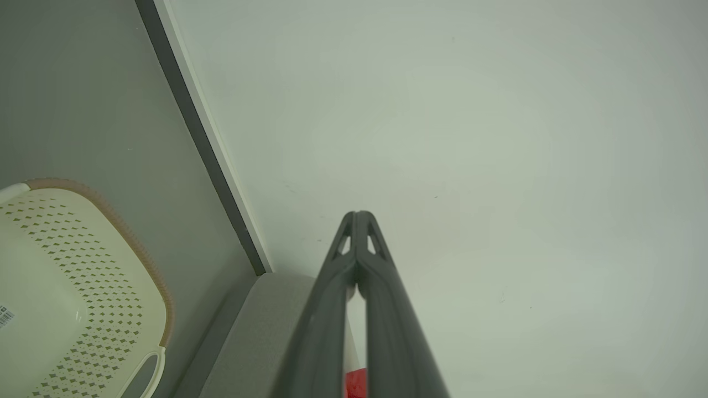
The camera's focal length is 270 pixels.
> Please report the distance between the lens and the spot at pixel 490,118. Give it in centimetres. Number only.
54.7
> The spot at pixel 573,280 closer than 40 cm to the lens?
No.
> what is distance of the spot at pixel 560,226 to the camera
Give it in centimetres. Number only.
65.5
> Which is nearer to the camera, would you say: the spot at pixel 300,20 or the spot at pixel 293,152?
spot at pixel 300,20
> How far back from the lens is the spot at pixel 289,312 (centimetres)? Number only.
68.5
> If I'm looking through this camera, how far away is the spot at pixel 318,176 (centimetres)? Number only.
67.0
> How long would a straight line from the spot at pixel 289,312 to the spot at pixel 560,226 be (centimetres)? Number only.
72.1
